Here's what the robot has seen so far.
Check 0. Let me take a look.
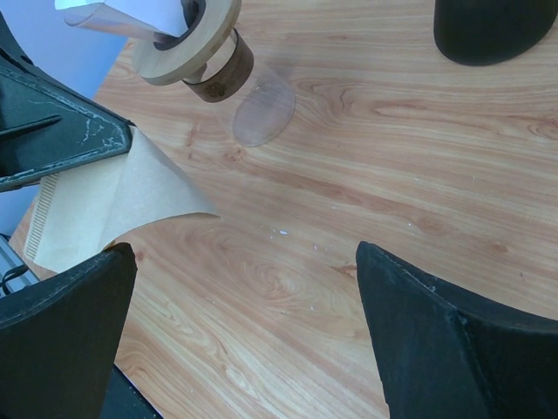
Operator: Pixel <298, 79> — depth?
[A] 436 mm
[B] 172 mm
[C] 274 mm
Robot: A
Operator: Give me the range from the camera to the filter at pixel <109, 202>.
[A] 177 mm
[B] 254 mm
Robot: A
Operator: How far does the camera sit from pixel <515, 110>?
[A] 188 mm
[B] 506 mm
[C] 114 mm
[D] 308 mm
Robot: D
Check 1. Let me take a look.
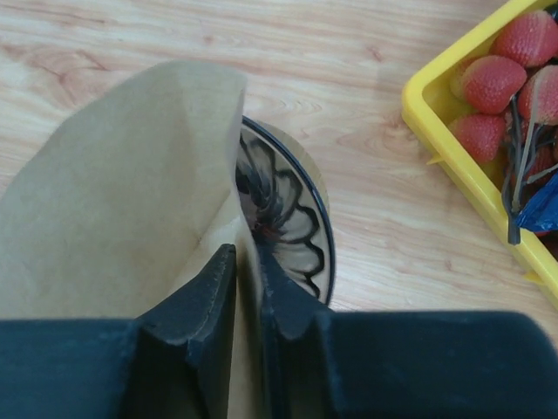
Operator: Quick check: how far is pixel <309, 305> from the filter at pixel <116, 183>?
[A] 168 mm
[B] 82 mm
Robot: B
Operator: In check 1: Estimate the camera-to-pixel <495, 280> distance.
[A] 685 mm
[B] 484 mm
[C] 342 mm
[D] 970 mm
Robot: C
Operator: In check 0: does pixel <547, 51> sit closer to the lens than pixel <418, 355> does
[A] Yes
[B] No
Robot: B
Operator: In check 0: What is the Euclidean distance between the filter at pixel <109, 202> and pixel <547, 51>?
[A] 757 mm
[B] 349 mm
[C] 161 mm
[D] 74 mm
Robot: B
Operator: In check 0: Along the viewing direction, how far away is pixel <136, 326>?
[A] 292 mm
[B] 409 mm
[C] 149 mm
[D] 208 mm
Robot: B
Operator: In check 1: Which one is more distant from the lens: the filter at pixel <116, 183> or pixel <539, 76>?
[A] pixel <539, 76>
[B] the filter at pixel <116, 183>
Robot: A
